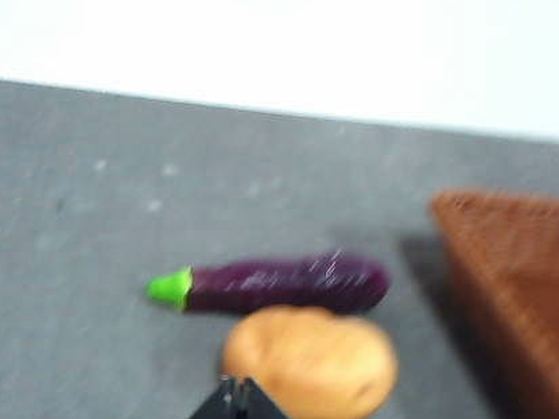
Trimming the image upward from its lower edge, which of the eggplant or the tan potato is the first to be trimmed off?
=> the tan potato
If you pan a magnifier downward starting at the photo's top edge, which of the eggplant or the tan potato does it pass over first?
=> the eggplant
